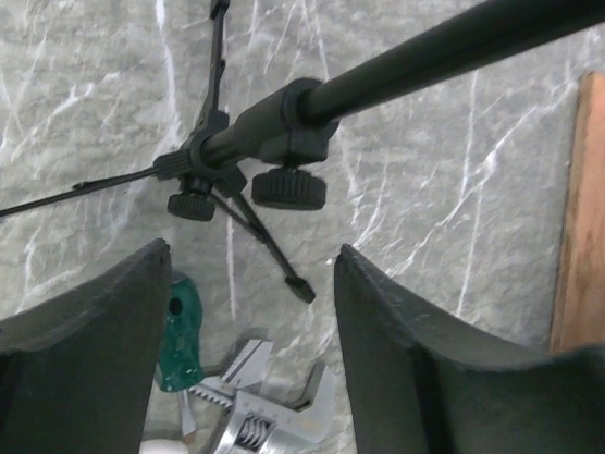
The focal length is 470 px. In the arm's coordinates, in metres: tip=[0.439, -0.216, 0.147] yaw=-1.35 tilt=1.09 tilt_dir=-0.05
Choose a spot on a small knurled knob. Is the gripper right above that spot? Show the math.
Small knurled knob: at (287, 187)
Spot straight below the gripper: (155, 253)
Error right in the picture ≈ 0.001 m
Error up in the picture ≈ 0.018 m
Picture right, in the arm's axes = (cos(yaw), sin(yaw)) = (cos(-1.35), sin(-1.35)) = (0.219, -0.976)
Picture up, in the arm's axes = (-sin(yaw), cos(yaw)) = (0.976, 0.219)
Move = error right · picture right + error up · picture up = 0.001 · (0.219, -0.976) + 0.018 · (0.976, 0.219) = (0.018, 0.003) m
New position = tip + move = (0.439, -0.216) + (0.018, 0.003) = (0.457, -0.213) m
Length of the move = √(0.018² + 0.003²) = 0.018 m
Lined up (within 0.02 m)? 0.018 < 0.02, so yes
